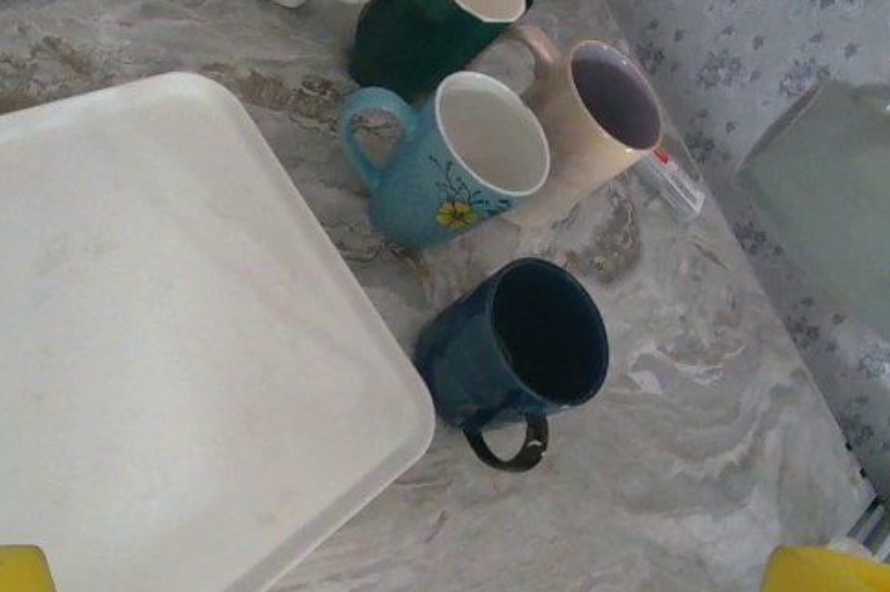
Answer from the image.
Horizontal side of the fingertips where the light blue mug near [453, 168] appears: right
Relative to the white plastic tray near [162, 390], the light blue mug near [453, 168] is on the right in the image.
The vertical direction in the picture that takes the light blue mug near [453, 168] to the white plastic tray near [162, 390] is down.
